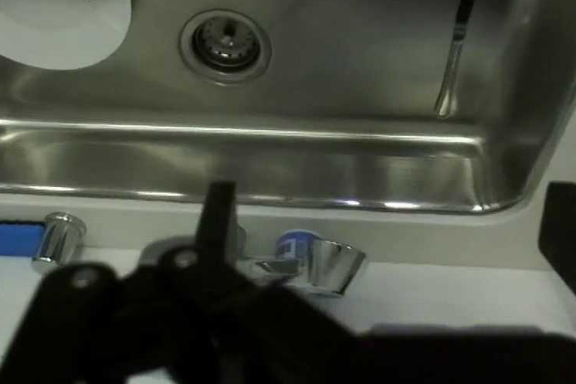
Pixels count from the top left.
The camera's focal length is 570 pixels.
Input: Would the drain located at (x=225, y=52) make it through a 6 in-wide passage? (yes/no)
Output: Yes
